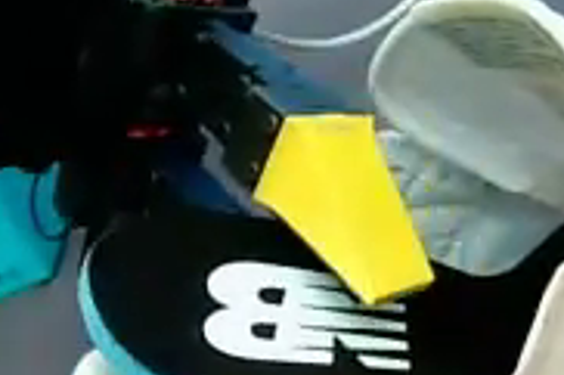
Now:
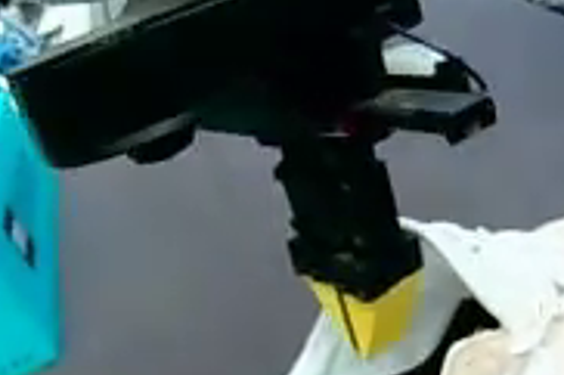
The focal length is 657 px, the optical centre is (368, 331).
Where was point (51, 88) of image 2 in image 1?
moved
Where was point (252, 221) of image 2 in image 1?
hidden
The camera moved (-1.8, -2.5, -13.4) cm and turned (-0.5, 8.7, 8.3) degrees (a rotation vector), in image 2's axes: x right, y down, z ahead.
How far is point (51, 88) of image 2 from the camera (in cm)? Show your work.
Same point in image 1: it moved, so can't triangulate
Estimated depth ≈ 13.0 cm
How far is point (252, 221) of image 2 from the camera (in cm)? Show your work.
Same point in image 1: hidden, so can't triangulate
Estimated depth ≈ 57.0 cm
